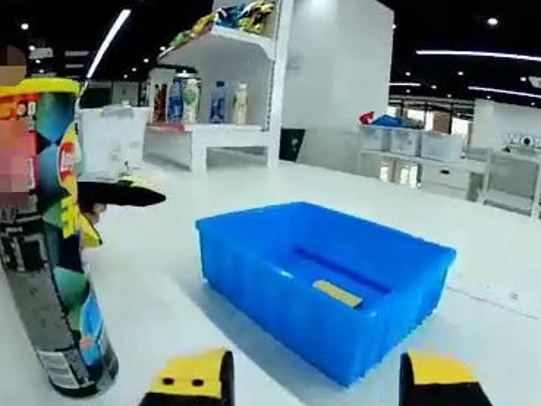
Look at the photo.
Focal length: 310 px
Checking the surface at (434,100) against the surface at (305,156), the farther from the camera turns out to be the surface at (434,100).
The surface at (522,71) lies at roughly 3.84 meters from the camera.
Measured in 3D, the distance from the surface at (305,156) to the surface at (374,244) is 1.76 meters.
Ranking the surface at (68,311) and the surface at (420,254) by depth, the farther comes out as the surface at (420,254).
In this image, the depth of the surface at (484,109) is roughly 5.10 meters.
